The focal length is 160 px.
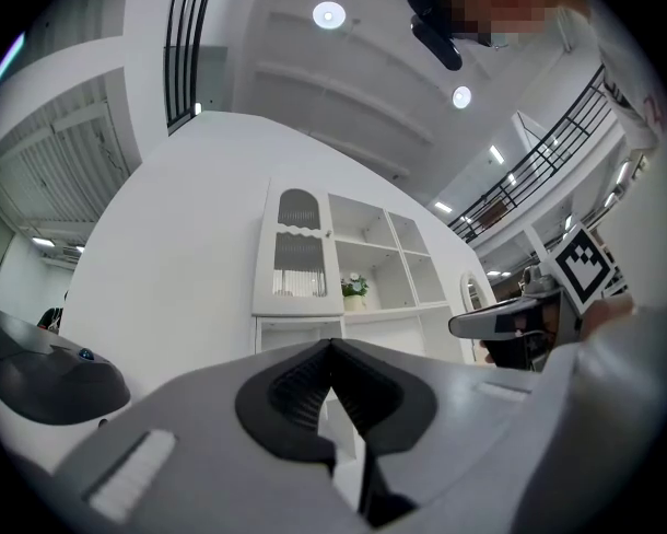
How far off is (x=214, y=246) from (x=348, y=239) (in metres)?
0.796

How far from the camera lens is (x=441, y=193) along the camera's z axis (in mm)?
4876

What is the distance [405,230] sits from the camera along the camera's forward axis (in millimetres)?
1173

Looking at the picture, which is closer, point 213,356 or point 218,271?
point 213,356

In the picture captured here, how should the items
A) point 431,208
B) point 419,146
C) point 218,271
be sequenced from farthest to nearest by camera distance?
point 431,208
point 419,146
point 218,271

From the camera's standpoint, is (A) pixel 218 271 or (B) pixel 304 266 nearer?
(B) pixel 304 266

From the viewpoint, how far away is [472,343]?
3.908 ft

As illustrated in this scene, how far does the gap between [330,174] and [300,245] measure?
3.793 feet

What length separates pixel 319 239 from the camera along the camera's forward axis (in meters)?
0.654

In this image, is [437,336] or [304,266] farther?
[437,336]

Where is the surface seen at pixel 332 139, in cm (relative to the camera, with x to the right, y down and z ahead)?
(-1.0, -343.6, 376.3)

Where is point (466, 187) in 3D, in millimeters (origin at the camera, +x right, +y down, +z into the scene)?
(4639, -2726, 4484)

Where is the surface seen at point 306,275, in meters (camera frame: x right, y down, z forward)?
(-0.092, 0.028, 0.558)

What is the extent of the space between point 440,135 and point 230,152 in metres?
5.473

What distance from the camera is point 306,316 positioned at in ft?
1.667

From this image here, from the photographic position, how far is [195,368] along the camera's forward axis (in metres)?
0.471

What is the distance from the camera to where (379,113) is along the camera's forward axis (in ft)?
10.418

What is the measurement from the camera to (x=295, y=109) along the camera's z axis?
299.4 cm

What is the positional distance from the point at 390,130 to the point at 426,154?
144.8 centimetres

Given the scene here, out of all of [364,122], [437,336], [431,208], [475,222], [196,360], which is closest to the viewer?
[196,360]

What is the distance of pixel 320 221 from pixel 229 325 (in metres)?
0.591

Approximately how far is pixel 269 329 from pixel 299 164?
1.358 metres

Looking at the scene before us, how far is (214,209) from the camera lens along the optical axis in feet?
2.602
